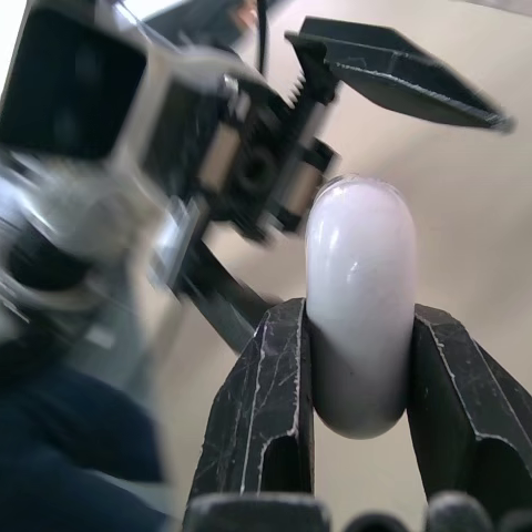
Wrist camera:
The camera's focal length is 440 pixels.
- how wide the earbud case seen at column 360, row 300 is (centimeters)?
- I'd put it at 2.0 centimeters.
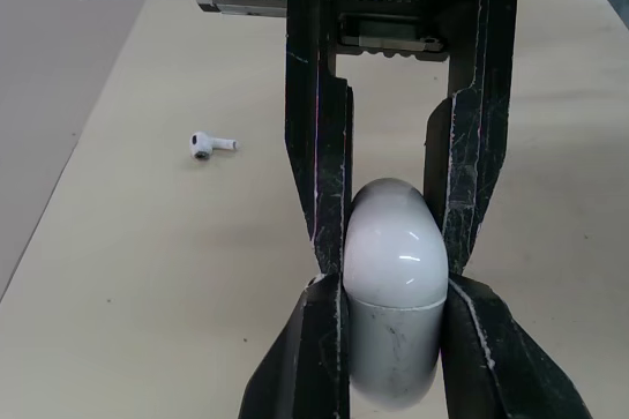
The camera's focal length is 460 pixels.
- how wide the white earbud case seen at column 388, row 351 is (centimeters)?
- I'd put it at 1.8 centimeters.
